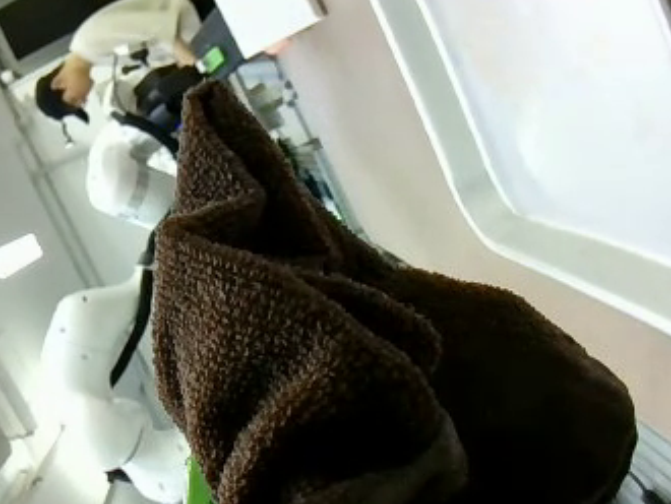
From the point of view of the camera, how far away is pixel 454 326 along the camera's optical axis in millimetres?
138

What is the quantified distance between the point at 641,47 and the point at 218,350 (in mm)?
229

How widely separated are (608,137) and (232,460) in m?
0.277

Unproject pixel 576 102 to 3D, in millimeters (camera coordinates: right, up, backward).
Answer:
(119, 72, -346)

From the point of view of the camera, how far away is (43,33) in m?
5.554

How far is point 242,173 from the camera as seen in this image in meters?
0.130

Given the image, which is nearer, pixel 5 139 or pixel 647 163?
pixel 647 163

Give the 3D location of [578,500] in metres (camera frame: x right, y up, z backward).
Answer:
(0.048, -0.047, -0.133)

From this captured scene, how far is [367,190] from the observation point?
104.2 cm

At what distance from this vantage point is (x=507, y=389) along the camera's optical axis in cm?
13.6

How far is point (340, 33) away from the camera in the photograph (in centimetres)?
74.3

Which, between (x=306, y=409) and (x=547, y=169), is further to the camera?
(x=547, y=169)

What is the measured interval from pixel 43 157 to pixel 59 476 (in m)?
2.837

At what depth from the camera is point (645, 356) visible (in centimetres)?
39.5

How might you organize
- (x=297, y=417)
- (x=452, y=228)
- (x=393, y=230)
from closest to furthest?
(x=297, y=417)
(x=452, y=228)
(x=393, y=230)

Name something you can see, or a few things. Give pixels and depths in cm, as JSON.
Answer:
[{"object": "crumpled dark-brown terry cloth", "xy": [385, 385], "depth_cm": 11.0}]

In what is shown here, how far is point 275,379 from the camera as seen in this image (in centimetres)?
11.4

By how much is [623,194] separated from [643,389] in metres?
0.136
